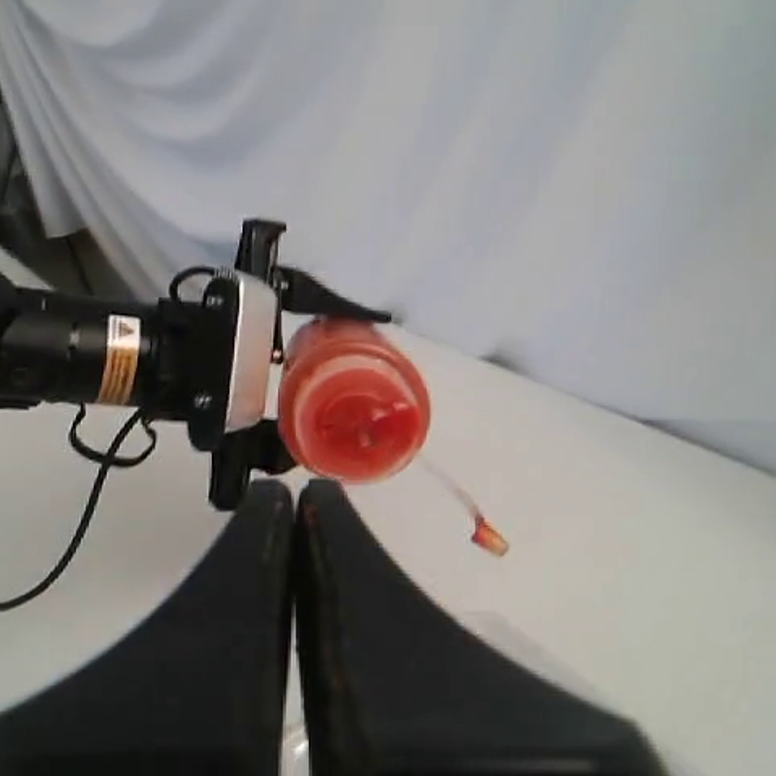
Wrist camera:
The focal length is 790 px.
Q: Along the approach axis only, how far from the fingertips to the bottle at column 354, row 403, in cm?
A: 21.0
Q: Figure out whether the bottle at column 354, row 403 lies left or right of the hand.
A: right
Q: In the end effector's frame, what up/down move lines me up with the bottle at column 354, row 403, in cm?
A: down: 6.4
